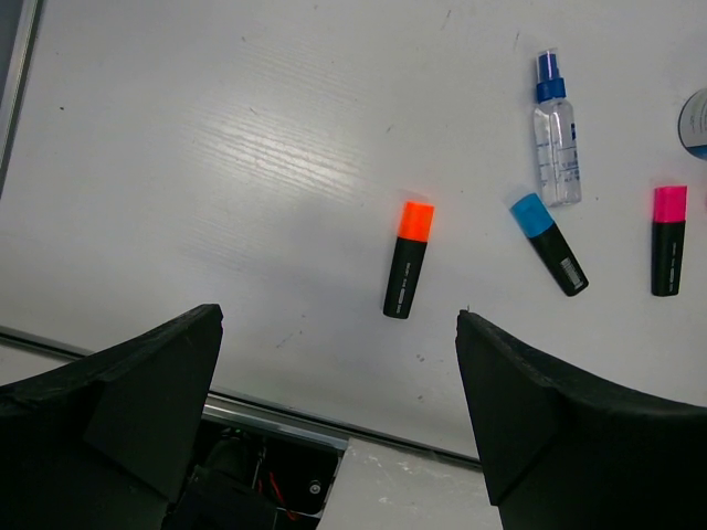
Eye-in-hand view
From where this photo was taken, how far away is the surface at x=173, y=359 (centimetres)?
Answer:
11.1cm
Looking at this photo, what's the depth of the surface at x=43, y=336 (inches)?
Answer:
15.1in
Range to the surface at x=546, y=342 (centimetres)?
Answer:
42.4cm
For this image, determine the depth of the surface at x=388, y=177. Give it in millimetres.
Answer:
385mm
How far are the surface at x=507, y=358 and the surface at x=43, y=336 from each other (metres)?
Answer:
0.424m
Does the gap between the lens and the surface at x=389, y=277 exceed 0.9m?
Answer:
no
